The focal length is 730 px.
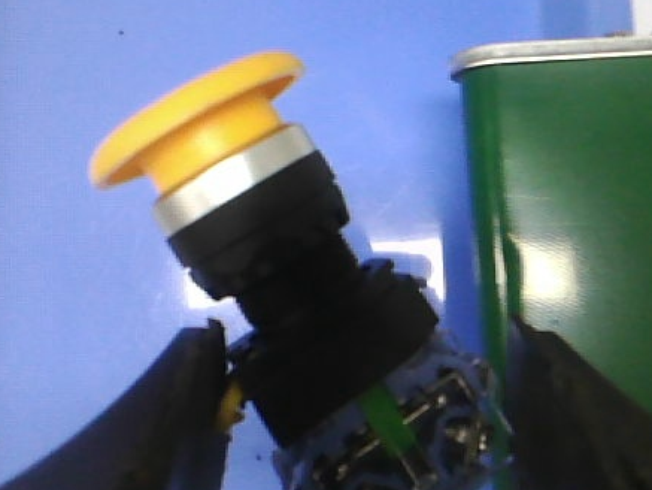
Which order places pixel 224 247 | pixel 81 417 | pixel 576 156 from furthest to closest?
pixel 81 417 → pixel 576 156 → pixel 224 247

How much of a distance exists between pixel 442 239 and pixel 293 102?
0.076m

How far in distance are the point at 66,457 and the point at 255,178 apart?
0.047m

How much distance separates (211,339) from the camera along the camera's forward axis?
0.117 metres

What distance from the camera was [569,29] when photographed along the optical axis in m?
0.251

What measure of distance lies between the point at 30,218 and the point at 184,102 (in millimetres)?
195

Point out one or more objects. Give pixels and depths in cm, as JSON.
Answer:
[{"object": "button", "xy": [276, 278], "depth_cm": 11.4}, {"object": "blue tray", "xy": [21, 111], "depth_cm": 28.3}]

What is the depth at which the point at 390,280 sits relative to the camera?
11.8 centimetres

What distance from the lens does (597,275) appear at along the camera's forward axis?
0.633 feet

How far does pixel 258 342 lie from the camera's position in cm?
11.9

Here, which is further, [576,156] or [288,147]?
[576,156]

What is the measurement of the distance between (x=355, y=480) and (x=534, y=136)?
4.66 inches

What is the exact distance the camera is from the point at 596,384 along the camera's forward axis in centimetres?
9.7

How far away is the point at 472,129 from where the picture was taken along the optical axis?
0.679ft

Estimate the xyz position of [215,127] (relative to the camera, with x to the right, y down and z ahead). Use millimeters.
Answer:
(-17, -18, 111)

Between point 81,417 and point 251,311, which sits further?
point 81,417

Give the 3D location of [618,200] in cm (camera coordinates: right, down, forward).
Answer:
(7.9, -1.2, 19.3)

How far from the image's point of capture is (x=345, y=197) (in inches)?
10.60
